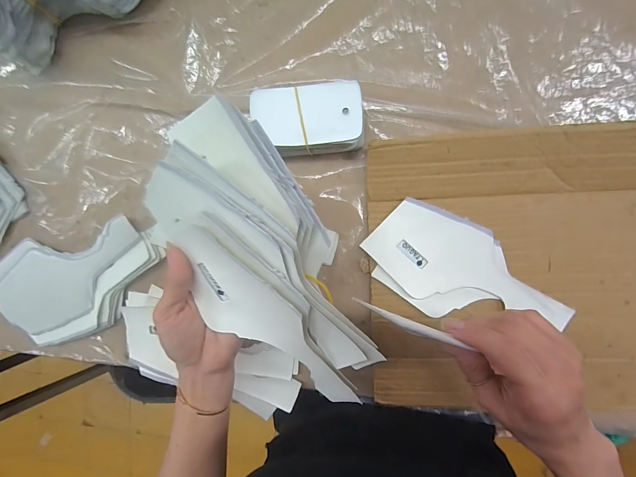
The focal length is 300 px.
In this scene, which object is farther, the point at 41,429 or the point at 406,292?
the point at 41,429

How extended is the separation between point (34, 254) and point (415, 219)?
0.43m

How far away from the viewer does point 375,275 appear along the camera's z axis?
1.037ft

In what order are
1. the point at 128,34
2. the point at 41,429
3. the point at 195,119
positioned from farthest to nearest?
1. the point at 41,429
2. the point at 128,34
3. the point at 195,119

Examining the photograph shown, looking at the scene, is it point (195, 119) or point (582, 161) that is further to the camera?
point (582, 161)

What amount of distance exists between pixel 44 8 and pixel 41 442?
159.1cm

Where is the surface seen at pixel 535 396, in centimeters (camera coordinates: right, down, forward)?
(13.2, 9.6, 18.4)

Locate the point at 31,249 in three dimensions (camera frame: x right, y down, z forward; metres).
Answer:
(-0.331, 0.013, 0.349)

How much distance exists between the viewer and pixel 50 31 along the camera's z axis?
0.32 m

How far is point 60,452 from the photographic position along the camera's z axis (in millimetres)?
1206

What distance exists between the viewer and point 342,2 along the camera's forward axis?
300 millimetres

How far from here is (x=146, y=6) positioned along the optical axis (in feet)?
1.05

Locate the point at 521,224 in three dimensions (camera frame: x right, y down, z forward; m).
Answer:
(0.204, -0.014, 0.303)

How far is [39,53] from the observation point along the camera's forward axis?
322 millimetres

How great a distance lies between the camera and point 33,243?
1.147 feet

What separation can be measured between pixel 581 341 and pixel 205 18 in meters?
0.50

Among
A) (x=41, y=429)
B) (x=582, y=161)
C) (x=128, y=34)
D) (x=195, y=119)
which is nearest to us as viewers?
(x=195, y=119)

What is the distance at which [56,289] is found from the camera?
350 mm

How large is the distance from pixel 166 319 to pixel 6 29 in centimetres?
31.7

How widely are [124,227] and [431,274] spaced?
336 millimetres

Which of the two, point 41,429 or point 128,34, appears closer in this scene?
point 128,34

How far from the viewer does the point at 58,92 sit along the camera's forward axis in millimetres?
329

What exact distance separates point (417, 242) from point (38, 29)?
1.453 feet
